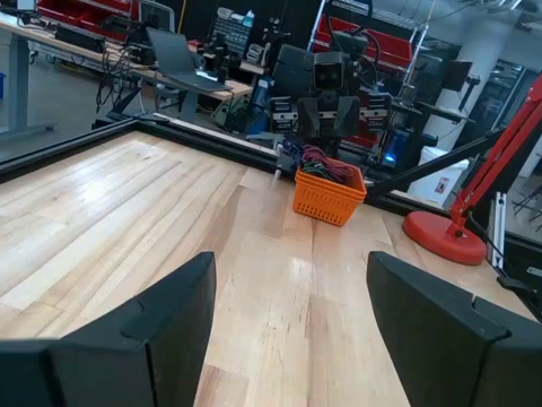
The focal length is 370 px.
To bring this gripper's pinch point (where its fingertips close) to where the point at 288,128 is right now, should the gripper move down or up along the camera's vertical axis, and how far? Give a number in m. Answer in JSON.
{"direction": "up", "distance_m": 0.140}

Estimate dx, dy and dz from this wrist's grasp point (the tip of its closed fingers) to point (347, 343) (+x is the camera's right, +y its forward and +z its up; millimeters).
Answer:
(66, 245, -115)

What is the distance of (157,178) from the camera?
0.567 metres

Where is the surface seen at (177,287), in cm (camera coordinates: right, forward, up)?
(-2.0, 7.9, -1.8)

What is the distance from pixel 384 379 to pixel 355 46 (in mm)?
484

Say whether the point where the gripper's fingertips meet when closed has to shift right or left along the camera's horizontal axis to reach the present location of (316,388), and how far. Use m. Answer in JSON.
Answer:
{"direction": "right", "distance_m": 0.030}

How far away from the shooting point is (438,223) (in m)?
0.697

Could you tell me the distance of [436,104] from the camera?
12.696ft

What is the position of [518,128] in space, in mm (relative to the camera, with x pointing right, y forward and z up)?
(372, 556, 113)

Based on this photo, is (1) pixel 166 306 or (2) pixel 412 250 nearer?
(1) pixel 166 306

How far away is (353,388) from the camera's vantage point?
306 mm

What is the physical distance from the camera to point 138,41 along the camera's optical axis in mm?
2134

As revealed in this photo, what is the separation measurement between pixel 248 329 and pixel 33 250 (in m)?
0.217

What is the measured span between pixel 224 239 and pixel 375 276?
0.372 m

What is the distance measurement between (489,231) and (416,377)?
707mm

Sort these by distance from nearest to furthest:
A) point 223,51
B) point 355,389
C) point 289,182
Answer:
point 355,389 < point 289,182 < point 223,51

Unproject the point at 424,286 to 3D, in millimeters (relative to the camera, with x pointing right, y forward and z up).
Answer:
(34, 81, -18)

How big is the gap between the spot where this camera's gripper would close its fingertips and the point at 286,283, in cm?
31.3

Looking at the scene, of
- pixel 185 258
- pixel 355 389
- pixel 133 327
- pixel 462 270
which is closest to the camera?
pixel 133 327

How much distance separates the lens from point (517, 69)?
3996 mm

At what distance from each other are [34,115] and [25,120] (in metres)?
0.339

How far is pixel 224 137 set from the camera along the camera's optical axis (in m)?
0.841

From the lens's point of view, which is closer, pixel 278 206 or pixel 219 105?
pixel 278 206

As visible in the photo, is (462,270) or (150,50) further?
(150,50)

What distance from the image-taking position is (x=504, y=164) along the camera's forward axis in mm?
580

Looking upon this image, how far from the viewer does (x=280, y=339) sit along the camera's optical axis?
0.332 metres

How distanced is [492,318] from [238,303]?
1.021ft
